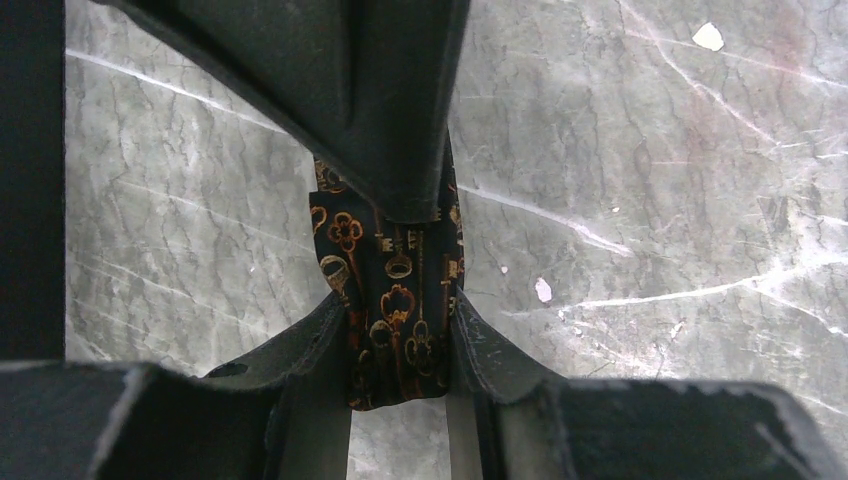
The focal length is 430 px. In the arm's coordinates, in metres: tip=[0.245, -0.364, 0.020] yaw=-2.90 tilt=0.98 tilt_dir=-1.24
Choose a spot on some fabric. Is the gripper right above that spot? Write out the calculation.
Fabric: at (393, 264)
Going straight down, the gripper lands at: (405, 293)
Gap right in the image ≈ 0.001 m
Gap up in the image ≈ 0.009 m
Image right, in the arm's axes = (cos(yaw), sin(yaw)) = (cos(-2.90), sin(-2.90)) = (-0.971, -0.239)
Image up, in the arm's axes = (-sin(yaw), cos(yaw)) = (0.239, -0.971)
Move = gap right × image right + gap up × image up = 0.001 × (-0.971, -0.239) + 0.009 × (0.239, -0.971) = (0.001, -0.009) m
Goal = tip + move = (0.245, -0.364) + (0.001, -0.009) = (0.246, -0.373) m
Length of the move = √(0.001² + (-0.009)²) = 0.009 m
Lined up (within 0.02 m)? 0.009 < 0.02, so yes
